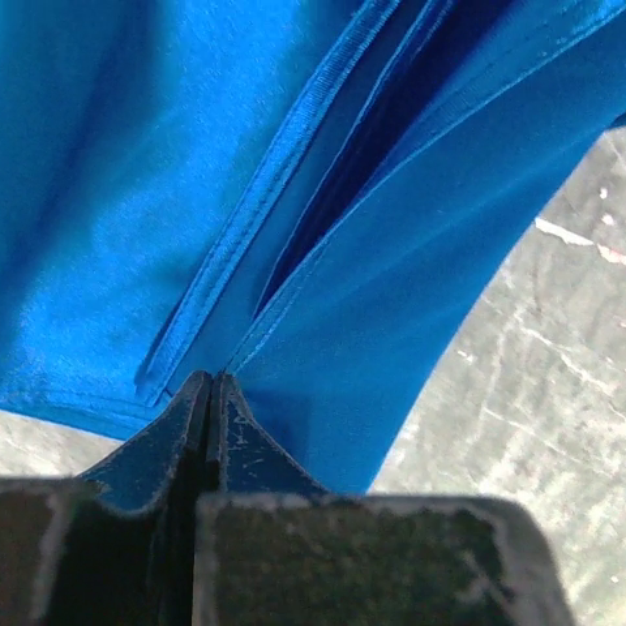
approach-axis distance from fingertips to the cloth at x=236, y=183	2.0 in
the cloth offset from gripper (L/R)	0.2 in right
